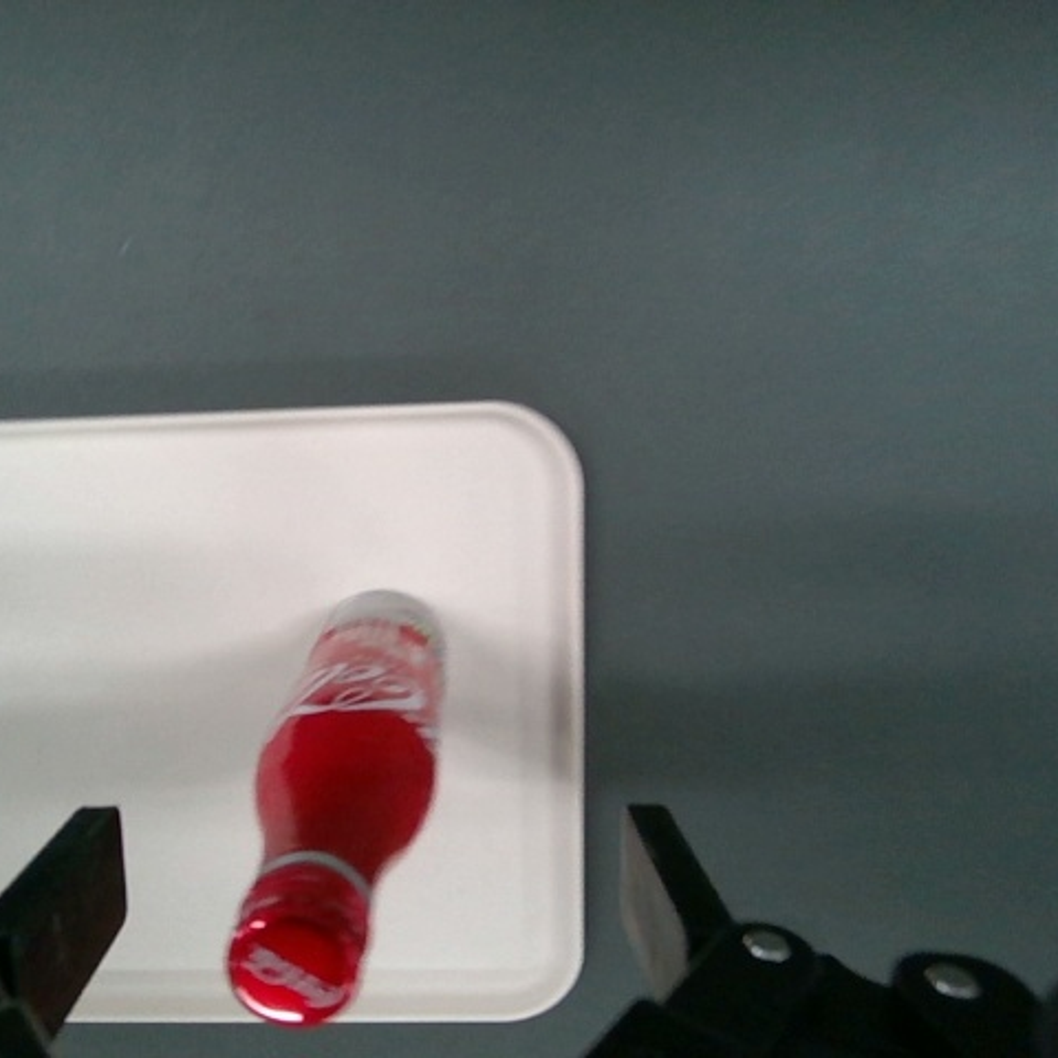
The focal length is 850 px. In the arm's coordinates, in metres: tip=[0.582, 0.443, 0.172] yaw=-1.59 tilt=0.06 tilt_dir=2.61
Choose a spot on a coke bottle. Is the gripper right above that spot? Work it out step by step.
Coke bottle: pixel (340, 838)
Going straight down, the gripper lands at: (408, 585)
Error right in the picture ≈ -0.007 m
Error up in the picture ≈ -0.013 m
Picture right, in the arm's axes = (cos(yaw), sin(yaw)) = (cos(-1.59), sin(-1.59)) = (-0.019, -1.000)
Picture up, in the arm's axes = (-sin(yaw), cos(yaw)) = (1.000, -0.019)
Move = error right × picture right + error up × picture up = -0.007 × (-0.019, -1.000) + (-0.013) × (1.000, -0.019) = (-0.013, 0.007) m
New position = tip + move = (0.582, 0.443) + (-0.013, 0.007) = (0.569, 0.450) m
Length of the move = √((-0.013)² + 0.007²) = 0.015 m
Lined up (within 0.02 m)? 0.015 < 0.02, so yes
